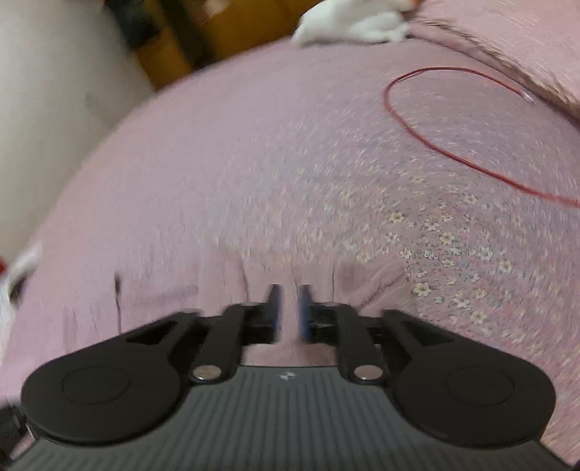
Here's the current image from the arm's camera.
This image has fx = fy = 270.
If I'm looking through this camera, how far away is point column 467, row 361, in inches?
2.1 in.
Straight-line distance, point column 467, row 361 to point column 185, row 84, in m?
1.315 m.
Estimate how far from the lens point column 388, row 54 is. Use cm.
48.8 cm.
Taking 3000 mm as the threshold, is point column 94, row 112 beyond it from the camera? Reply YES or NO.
NO.
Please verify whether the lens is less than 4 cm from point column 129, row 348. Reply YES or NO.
NO.
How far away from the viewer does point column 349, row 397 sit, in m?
0.049 m.
